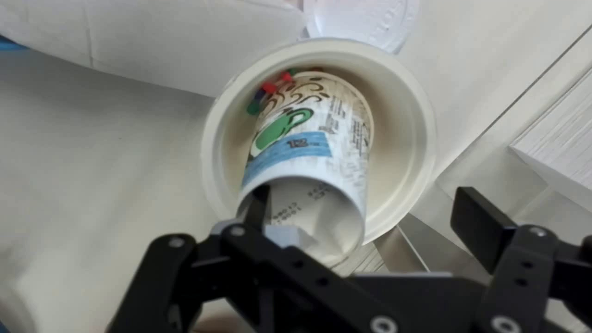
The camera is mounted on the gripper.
(1) How far back is the surface at (x=341, y=163) relative to the surface at (x=502, y=271), as seen by the camera (centimetres)? A rough figure will do. Tell me briefly.
Solution: The gap is 7 centimeters.
(2) What's the length of the vector from the surface at (x=89, y=53) to the surface at (x=371, y=284) (centimetres)? A rough figure will do. Tell me briefly.
Solution: roughly 16 centimeters
(3) I'd like the distance from the camera to the surface at (x=379, y=119). Give it in centimetres. A rough figure will do. Tell me briefly.
Solution: I'd estimate 25 centimeters.
(4) Quick one: the surface at (x=89, y=53) or the surface at (x=397, y=121), which is farther out from the camera? Tell me briefly.
Solution: The surface at (x=397, y=121) is more distant.
